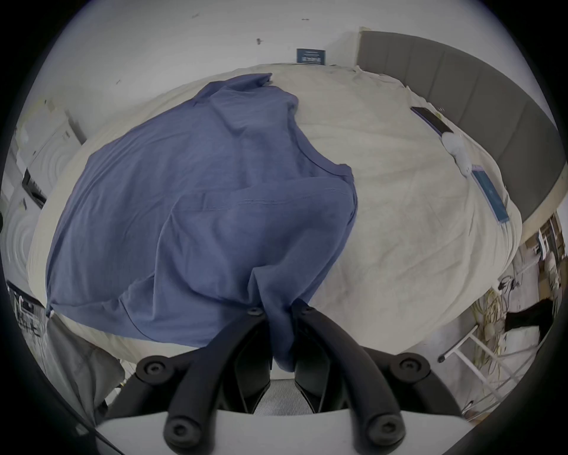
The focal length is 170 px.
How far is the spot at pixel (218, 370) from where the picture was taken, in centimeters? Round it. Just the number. 4
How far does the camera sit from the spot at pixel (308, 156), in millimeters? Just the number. 180
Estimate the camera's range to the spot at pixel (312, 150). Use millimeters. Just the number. 185
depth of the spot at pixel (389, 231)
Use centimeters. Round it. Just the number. 14
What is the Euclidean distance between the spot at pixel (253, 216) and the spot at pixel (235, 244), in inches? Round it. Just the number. 1
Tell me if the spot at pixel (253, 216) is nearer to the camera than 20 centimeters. Yes
